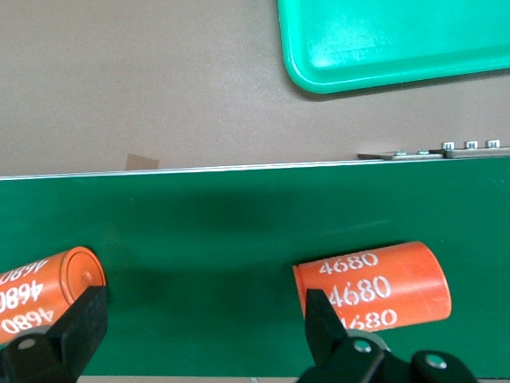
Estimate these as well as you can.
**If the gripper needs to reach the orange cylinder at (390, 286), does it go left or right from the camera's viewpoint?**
right

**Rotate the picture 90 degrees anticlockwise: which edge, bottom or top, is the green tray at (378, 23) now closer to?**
top

